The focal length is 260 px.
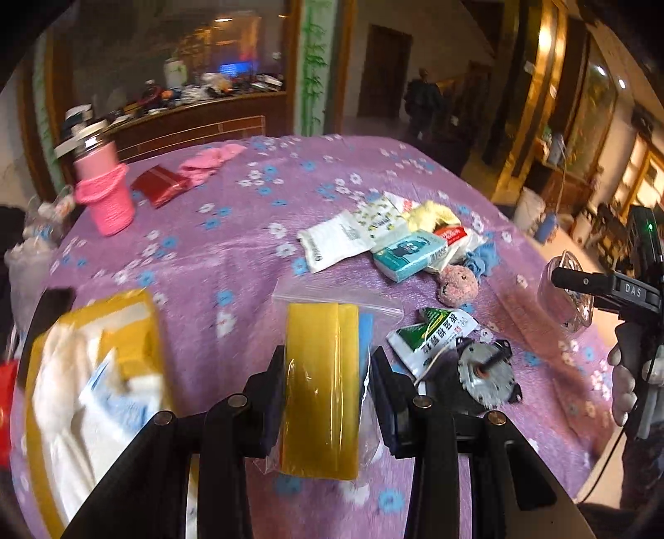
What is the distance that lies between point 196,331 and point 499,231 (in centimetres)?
49.6

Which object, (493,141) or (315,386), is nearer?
(315,386)

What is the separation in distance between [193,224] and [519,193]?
258.4 centimetres

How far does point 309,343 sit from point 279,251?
0.200 meters

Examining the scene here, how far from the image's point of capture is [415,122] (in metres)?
2.655

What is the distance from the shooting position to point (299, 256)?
0.286 m

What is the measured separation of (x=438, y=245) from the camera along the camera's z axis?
0.848ft

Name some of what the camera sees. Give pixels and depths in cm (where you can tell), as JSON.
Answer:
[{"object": "tabletop", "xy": [233, 249], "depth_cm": 28.9}, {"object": "zip bag", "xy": [322, 390], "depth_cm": 9.8}, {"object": "pink bottle", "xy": [104, 187]}, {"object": "green sachet", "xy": [436, 336], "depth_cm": 21.0}, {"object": "pink pompom", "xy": [459, 286], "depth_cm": 25.8}, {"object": "red packet", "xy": [160, 185], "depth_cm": 36.4}]

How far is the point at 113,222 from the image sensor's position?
0.940 ft

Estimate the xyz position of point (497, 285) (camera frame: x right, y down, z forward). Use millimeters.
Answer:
(236, -1, 298)

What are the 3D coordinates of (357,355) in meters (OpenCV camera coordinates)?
(0.012, 0.030, 0.106)

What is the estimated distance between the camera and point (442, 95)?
2.188m

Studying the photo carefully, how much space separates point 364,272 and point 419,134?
10.813ft

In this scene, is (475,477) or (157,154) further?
(157,154)

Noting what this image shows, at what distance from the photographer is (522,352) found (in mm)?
224

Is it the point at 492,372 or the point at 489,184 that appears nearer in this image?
the point at 492,372

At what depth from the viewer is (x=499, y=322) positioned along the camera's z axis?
256 mm

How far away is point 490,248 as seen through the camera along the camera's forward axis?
295 millimetres
